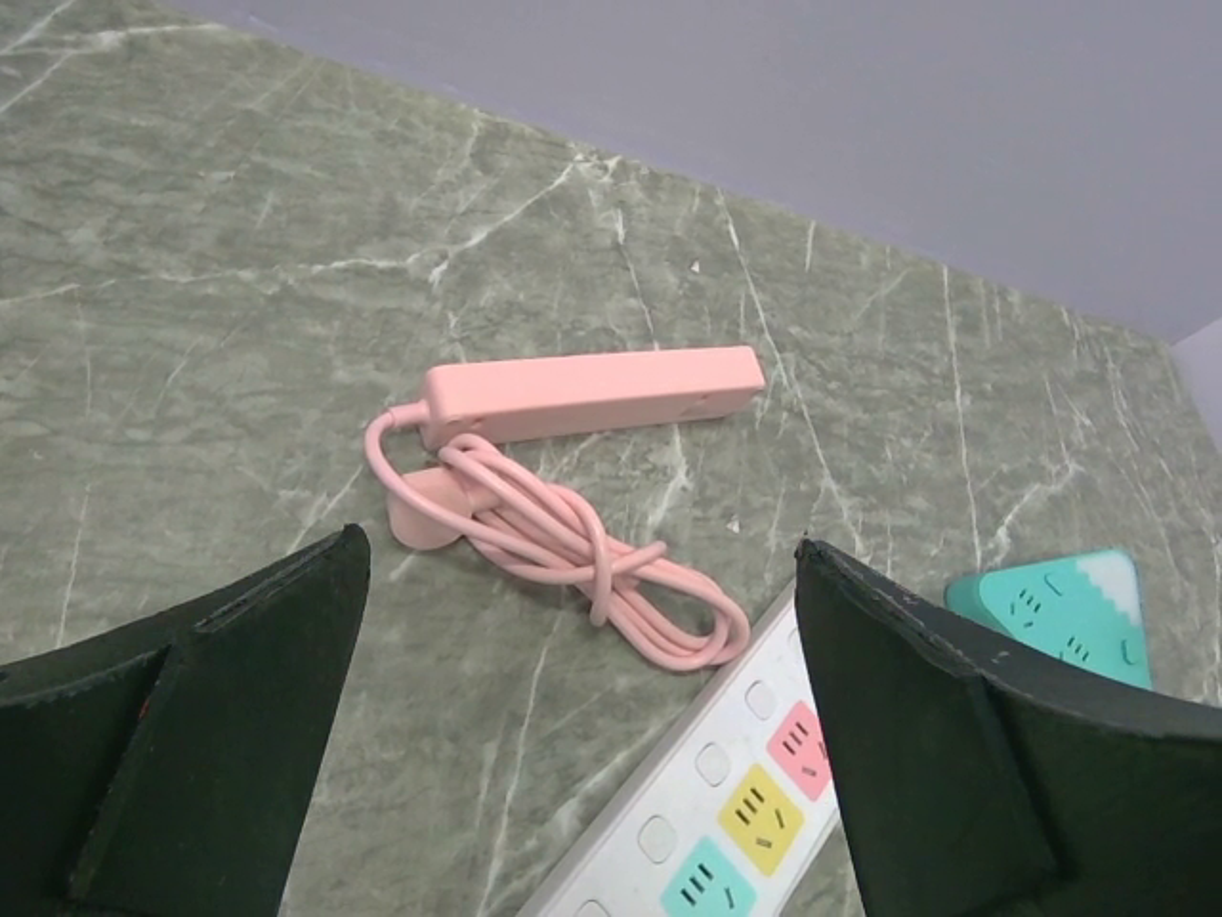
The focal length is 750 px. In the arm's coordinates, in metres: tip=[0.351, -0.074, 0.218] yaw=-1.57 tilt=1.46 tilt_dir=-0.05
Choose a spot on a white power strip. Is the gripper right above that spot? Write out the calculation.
White power strip: pixel (722, 816)
Going straight down, the gripper lands at: (388, 745)
Error right in the image ~ 0.140 m
Error up in the image ~ -0.020 m
Image right, in the arm's axes = (cos(yaw), sin(yaw)) = (cos(-1.57), sin(-1.57)) = (0.001, -1.000)
Image up, in the arm's axes = (-sin(yaw), cos(yaw)) = (1.000, 0.001)
Move = error right * image right + error up * image up = 0.140 * (0.001, -1.000) + (-0.020) * (1.000, 0.001) = (-0.020, -0.140) m
Target = tip + move = (0.351, -0.074) + (-0.020, -0.140) = (0.331, -0.214) m
Length of the move = sqrt((-0.020)**2 + (-0.140)**2) = 0.141 m
Lined up (within 0.02 m)? 0.141 >= 0.02, so no
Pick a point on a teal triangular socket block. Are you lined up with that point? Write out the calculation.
Teal triangular socket block: pixel (1066, 606)
Going straight down, the gripper lands at: (388, 745)
Error right in the image ~ 0.393 m
Error up in the image ~ 0.116 m
Image right, in the arm's axes = (cos(yaw), sin(yaw)) = (cos(-1.57), sin(-1.57)) = (0.001, -1.000)
Image up, in the arm's axes = (-sin(yaw), cos(yaw)) = (1.000, 0.001)
Move = error right * image right + error up * image up = 0.393 * (0.001, -1.000) + 0.116 * (1.000, 0.001) = (0.116, -0.393) m
Target = tip + move = (0.351, -0.074) + (0.116, -0.393) = (0.467, -0.467) m
Length of the move = sqrt(0.116**2 + (-0.393)**2) = 0.410 m
Lined up (within 0.02 m)? 0.410 >= 0.02, so no
